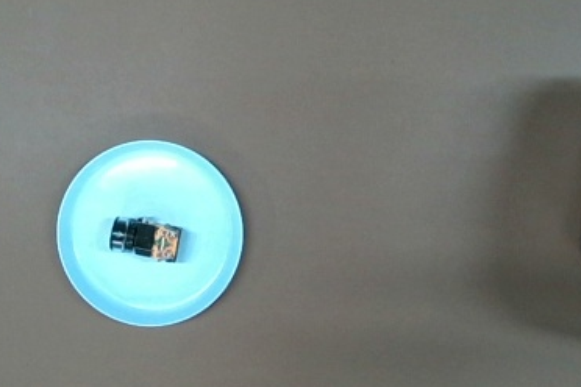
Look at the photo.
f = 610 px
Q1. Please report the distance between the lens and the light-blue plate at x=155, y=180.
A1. About 61.4 cm

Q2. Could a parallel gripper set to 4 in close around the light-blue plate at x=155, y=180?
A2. No

